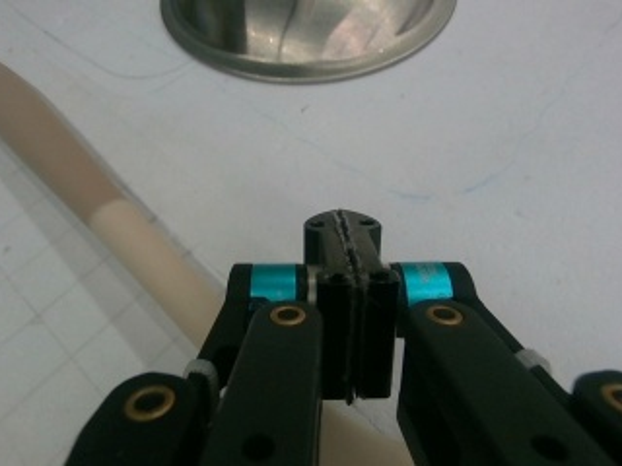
The spot at pixel column 216, row 171 is at a depth of 15.2 centimetres.
The straight-line distance between the spot at pixel column 168, row 200 and the handle @ column 61, row 158 is 4.5 centimetres.
A straight line from the spot at pixel column 261, row 115 to the spot at pixel column 220, row 387 would be 12.1 centimetres long.
In this image, the depth of the handle @ column 61, row 158 is roughly 15.0 centimetres.
From the viewpoint, the spot at pixel column 168, row 200 is farther than the spot at pixel column 220, row 387 by approximately 7.7 centimetres.
In camera coordinates, the spot at pixel column 261, row 115 has a depth of 16.6 centimetres.
Of the two, the spot at pixel column 102, row 103 and the spot at pixel column 333, row 387, the one nearest the camera is the spot at pixel column 333, row 387.
The camera's distance to the spot at pixel column 69, row 280 comes out to 13.0 centimetres.
